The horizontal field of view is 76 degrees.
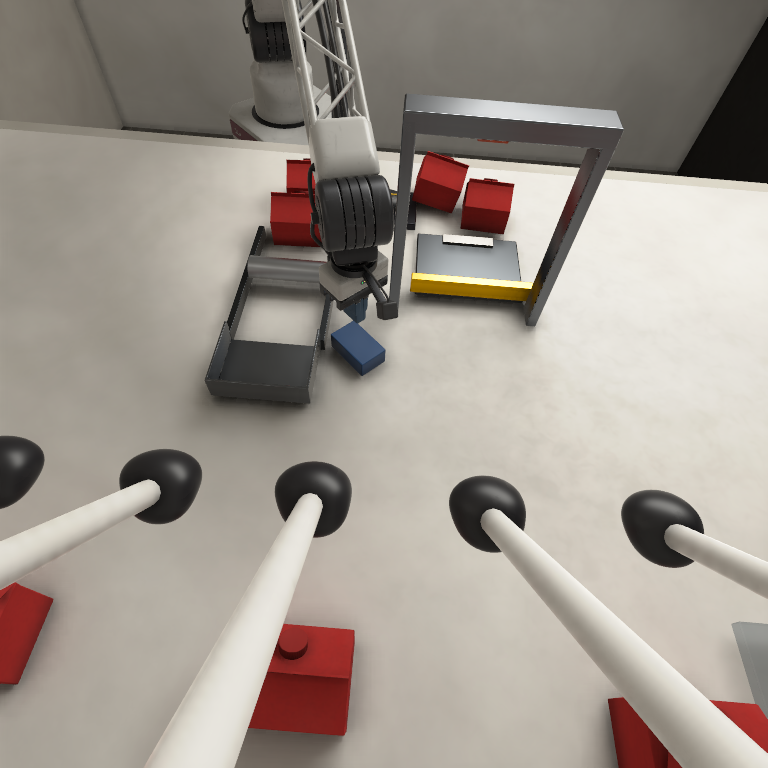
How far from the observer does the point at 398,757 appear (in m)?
0.57

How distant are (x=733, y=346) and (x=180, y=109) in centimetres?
282.4

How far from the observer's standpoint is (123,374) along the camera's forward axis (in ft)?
2.80

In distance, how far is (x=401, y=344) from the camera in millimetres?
921

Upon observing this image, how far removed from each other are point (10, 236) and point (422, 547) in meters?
1.06

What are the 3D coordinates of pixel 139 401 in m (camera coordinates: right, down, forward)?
(-0.410, 0.029, 0.825)

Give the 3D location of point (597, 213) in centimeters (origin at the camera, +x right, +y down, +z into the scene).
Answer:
(51.1, -40.8, 117.7)

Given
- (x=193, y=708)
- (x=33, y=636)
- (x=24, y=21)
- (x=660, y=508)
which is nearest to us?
(x=193, y=708)

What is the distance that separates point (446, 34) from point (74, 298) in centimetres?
215.7

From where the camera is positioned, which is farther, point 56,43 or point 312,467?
point 56,43

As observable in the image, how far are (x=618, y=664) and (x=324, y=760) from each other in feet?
1.65

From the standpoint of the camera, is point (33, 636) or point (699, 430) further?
point (699, 430)

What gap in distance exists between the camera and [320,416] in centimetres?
82.5

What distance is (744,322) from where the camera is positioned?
3.263ft

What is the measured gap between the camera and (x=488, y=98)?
8.173 ft

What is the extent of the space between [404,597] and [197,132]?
2884mm

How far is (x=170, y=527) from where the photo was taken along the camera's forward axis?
709 mm

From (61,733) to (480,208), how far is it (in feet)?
3.61

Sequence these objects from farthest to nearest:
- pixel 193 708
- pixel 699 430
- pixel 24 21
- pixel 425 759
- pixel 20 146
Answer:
pixel 24 21 > pixel 20 146 > pixel 699 430 > pixel 425 759 > pixel 193 708

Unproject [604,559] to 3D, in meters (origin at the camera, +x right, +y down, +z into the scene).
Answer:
(0.319, 0.254, 0.712)

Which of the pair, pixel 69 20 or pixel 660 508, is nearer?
pixel 660 508

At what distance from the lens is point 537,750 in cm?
58.1

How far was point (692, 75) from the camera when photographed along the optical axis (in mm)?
2342
